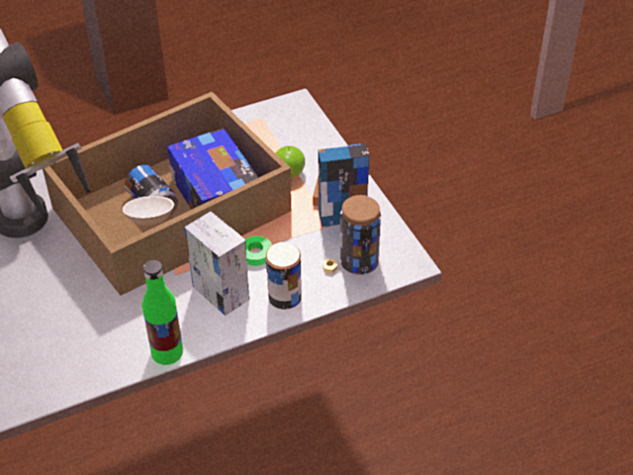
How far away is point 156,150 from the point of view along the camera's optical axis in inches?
91.27

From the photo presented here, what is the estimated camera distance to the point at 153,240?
6.709ft

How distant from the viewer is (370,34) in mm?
4077

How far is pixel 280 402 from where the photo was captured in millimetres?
2905

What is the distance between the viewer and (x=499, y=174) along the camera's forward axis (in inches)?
138.86

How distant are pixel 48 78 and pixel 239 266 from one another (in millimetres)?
2173

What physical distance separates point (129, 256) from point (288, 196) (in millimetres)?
362

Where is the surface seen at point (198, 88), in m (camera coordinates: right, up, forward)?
(-0.420, 0.530, 3.855)

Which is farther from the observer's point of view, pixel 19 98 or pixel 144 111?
pixel 144 111

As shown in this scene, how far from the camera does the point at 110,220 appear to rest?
222.3 centimetres

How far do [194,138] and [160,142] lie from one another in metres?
0.092

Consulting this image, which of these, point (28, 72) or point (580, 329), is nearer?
point (28, 72)

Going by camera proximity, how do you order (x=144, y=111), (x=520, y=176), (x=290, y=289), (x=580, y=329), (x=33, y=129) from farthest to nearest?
(x=144, y=111) → (x=520, y=176) → (x=580, y=329) → (x=290, y=289) → (x=33, y=129)

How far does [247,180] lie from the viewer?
2167 millimetres

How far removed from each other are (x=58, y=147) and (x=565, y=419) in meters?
1.653

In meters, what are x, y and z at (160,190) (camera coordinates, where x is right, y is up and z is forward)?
(-0.314, 0.095, 2.185)

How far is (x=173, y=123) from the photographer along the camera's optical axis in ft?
7.543
